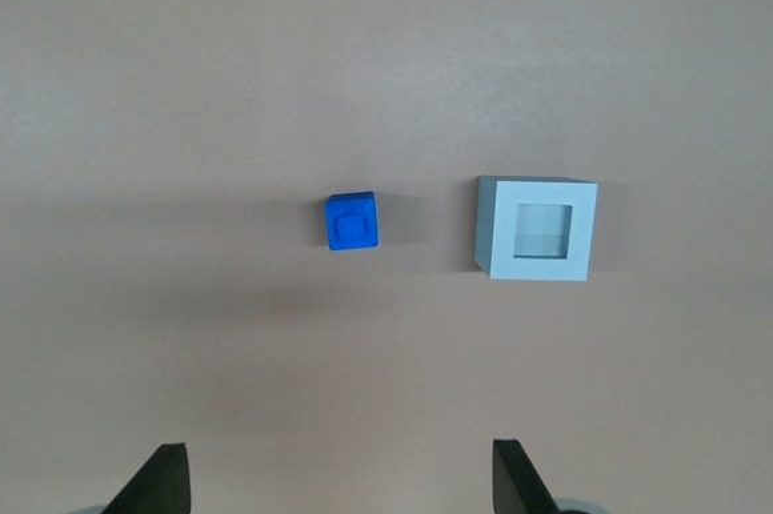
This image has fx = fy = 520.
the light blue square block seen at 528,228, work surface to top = 3.2 inches.
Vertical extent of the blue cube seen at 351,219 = 3.0 inches.
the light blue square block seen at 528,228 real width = 4.4 inches.
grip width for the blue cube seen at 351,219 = 1.8 inches.
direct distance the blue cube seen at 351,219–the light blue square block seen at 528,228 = 6.5 inches.
